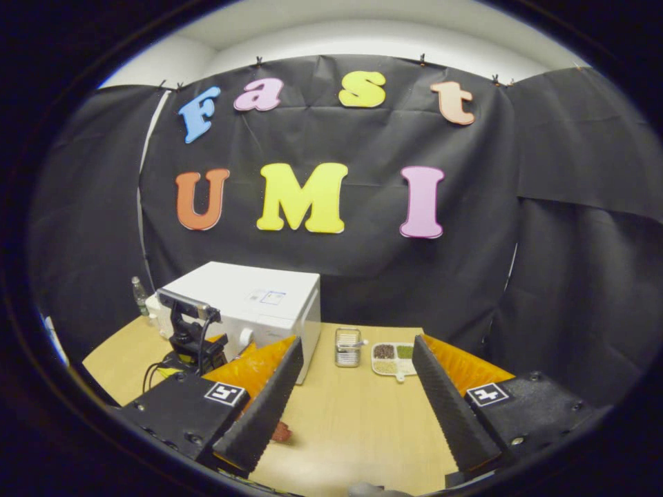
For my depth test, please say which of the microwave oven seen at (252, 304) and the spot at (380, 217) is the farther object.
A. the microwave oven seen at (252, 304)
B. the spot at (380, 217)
B

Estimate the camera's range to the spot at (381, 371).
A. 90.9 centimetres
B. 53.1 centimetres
B

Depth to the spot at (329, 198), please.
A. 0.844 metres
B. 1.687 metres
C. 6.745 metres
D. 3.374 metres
A

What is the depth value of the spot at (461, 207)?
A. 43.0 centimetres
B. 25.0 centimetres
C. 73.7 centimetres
C

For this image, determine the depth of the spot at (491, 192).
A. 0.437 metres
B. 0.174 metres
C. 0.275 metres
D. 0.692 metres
D

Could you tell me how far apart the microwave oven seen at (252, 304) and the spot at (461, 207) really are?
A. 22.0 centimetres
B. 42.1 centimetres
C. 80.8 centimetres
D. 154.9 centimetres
C

